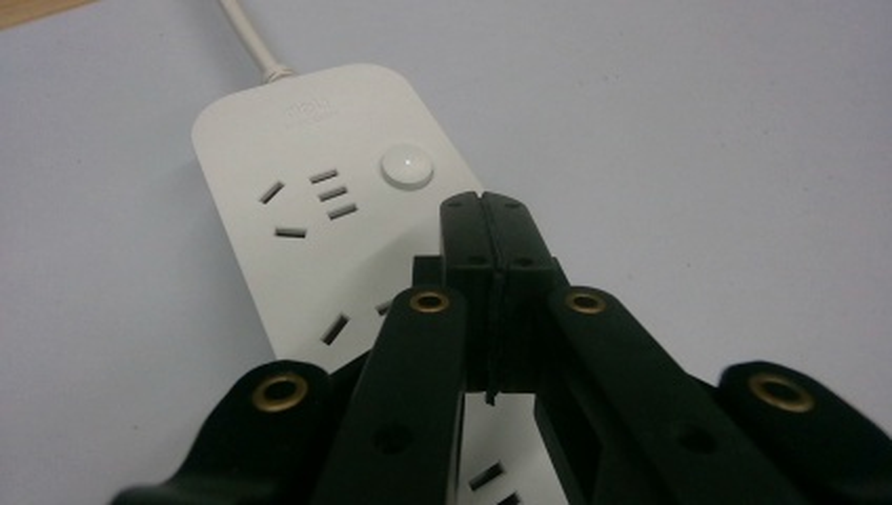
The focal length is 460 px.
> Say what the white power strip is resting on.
A pale, flat surface
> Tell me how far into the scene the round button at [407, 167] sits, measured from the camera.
126 mm
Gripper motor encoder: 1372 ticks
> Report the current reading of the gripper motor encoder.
The gripper motor encoder reads 1372 ticks.
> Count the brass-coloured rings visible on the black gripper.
Four
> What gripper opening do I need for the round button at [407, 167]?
14 mm
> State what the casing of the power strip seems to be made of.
The casing seems to be made of white plastic.
